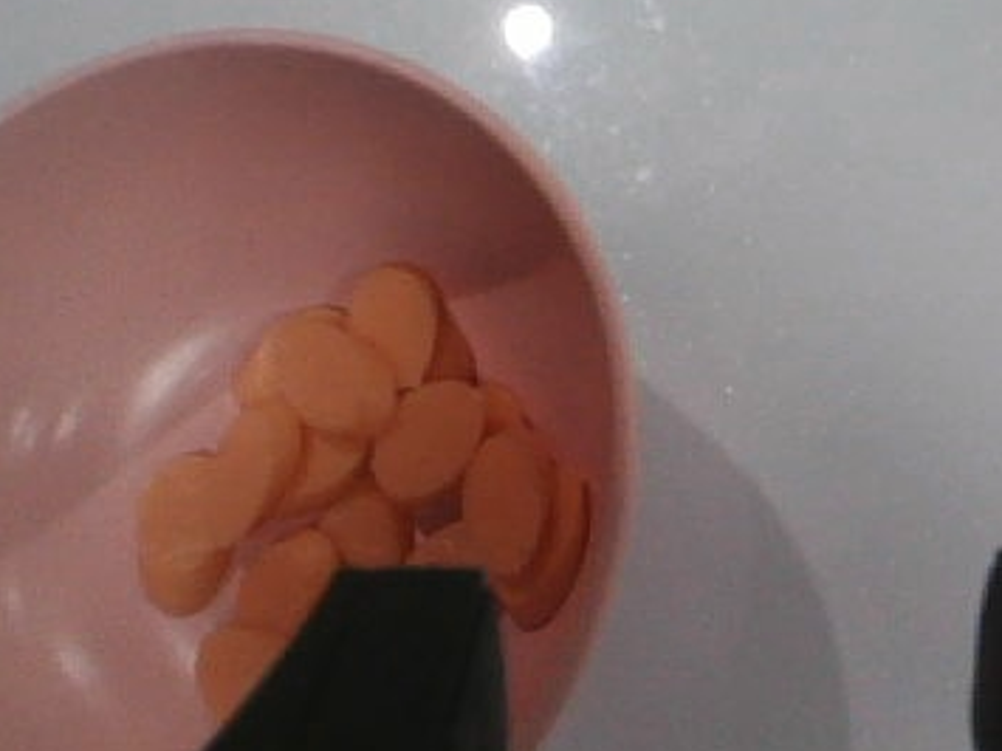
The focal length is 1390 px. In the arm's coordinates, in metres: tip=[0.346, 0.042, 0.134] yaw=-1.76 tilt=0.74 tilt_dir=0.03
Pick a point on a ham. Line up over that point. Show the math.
Ham: pixel (388, 447)
Where the gripper would land: (884, 734)
Gap right in the image ≈ -0.080 m
Gap up in the image ≈ 0.048 m
Image right, in the arm's axes = (cos(yaw), sin(yaw)) = (cos(-1.76), sin(-1.76)) = (-0.188, -0.982)
Image up, in the arm's axes = (-sin(yaw), cos(yaw)) = (0.982, -0.188)
Move = gap right × image right + gap up × image up = -0.080 × (-0.188, -0.982) + 0.048 × (0.982, -0.188) = (0.062, 0.070) m
Goal = tip + move = (0.346, 0.042) + (0.062, 0.070) = (0.408, 0.112) m
Distance to move = √(0.062² + 0.070²) = 0.094 m
Lined up to begin with (within 0.02 m)? 0.094 ≥ 0.02, so no
